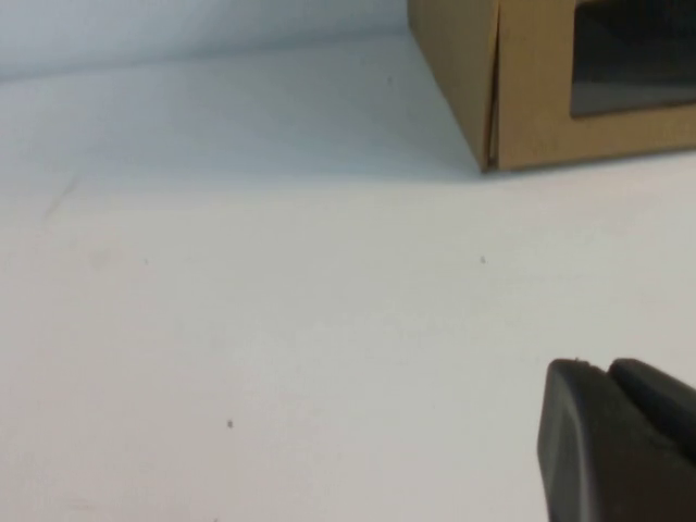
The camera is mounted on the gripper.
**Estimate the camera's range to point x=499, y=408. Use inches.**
Approx. 11.5 in.

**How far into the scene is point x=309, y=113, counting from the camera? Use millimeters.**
Approx. 573 mm.

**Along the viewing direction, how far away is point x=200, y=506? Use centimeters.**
Approx. 27.0 cm.

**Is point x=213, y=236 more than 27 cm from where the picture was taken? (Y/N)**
Y.

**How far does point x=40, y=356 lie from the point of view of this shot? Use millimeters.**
Approx. 357 mm.

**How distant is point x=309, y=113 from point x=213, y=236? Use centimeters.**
Approx. 18.9 cm.

